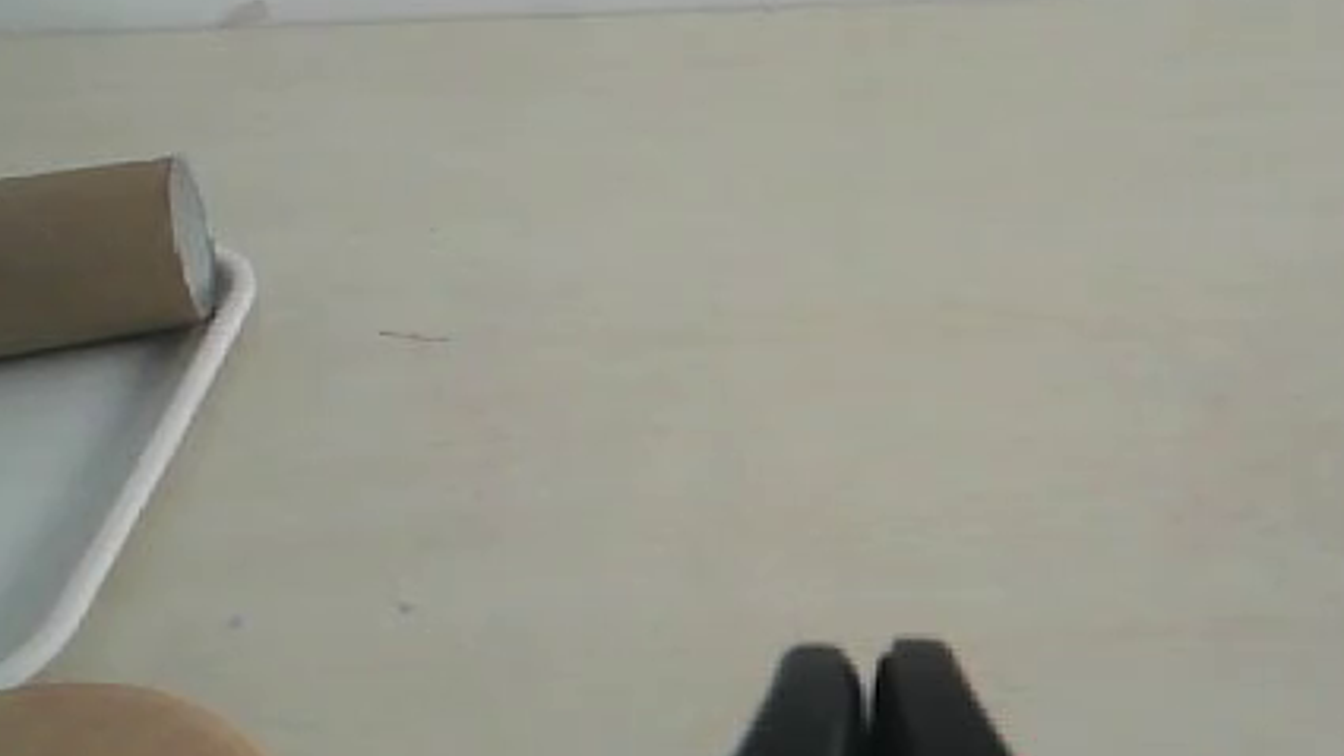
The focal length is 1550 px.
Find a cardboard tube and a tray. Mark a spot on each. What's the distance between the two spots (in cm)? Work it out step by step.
Cardboard tube: pixel (86, 254), depth ~ 43.8 cm
Tray: pixel (17, 469), depth ~ 41.5 cm
Gap in the image plane ~ 5.8 cm
Depth gap = 43.8 - 41.5 = 2.3 cm
Total distance = sqrt(gap in the image plane**2 + depth gap**2) = sqrt(5.8**2 + 2.3**2) = 6.2 cm
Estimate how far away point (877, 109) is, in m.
0.582
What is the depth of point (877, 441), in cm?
41.6
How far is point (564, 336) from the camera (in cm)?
46.1
